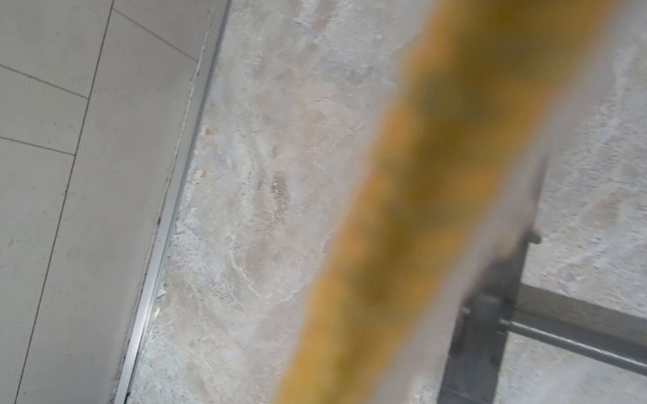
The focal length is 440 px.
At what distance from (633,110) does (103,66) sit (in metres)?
0.316

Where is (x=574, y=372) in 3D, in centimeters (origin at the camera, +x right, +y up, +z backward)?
(13.0, -8.3, -22.2)

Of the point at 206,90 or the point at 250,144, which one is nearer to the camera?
the point at 250,144

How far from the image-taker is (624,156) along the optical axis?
22.1 cm

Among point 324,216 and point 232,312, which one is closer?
point 324,216

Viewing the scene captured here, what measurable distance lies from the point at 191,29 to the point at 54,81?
4.30 inches

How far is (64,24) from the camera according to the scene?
0.270 m

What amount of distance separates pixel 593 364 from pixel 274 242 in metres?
0.193

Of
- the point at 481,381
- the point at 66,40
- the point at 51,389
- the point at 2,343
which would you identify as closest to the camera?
the point at 481,381

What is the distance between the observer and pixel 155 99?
343 millimetres

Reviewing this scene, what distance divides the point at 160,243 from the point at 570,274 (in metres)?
0.269

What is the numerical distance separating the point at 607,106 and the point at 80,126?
12.53 inches

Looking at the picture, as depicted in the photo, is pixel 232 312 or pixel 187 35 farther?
pixel 187 35

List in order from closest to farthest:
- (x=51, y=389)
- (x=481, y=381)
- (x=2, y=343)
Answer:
(x=481, y=381), (x=2, y=343), (x=51, y=389)

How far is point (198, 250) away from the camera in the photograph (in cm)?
31.3

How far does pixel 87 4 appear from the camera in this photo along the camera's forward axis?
0.277 meters

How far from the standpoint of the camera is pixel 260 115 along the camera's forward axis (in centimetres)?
30.2

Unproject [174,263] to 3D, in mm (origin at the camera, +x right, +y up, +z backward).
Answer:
(-107, -42, -320)

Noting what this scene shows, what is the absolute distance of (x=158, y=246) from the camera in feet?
1.077

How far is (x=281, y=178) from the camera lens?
293 millimetres

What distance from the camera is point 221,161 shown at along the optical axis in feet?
1.021

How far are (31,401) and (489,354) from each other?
333 mm

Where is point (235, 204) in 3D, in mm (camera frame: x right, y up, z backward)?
(-61, -2, -305)
